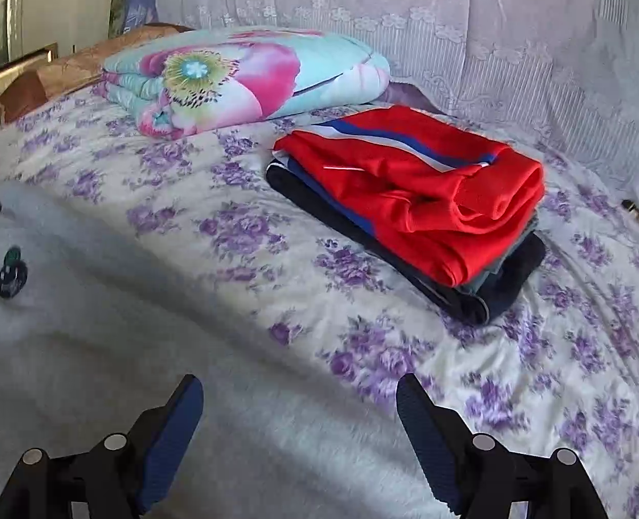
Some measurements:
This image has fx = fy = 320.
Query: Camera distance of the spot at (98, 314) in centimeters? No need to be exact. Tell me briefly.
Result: 18 centimeters, roughly.
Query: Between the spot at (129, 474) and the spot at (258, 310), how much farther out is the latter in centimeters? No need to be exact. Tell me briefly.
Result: Roughly 16 centimeters.
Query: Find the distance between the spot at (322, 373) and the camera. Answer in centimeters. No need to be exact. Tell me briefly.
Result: 19 centimeters, roughly.
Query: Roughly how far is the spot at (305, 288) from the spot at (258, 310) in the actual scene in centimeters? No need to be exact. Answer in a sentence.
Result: That's roughly 4 centimeters.
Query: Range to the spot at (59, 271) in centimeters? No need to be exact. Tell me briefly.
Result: 20 centimeters, roughly.
